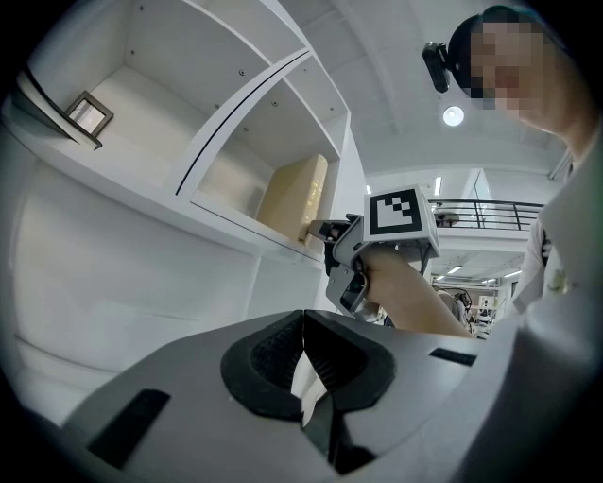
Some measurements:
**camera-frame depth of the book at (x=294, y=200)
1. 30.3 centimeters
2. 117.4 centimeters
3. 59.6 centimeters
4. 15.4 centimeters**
1. 30.3 centimeters

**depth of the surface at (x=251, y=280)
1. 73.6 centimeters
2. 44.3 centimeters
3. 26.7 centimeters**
2. 44.3 centimeters

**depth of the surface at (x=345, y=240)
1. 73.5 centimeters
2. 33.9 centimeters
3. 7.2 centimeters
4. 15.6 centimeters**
4. 15.6 centimeters

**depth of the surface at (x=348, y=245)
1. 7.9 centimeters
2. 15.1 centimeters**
2. 15.1 centimeters

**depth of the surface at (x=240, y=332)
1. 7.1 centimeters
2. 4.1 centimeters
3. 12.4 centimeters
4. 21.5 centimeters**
1. 7.1 centimeters

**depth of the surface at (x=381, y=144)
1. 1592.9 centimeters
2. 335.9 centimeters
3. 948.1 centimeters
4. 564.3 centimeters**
2. 335.9 centimeters

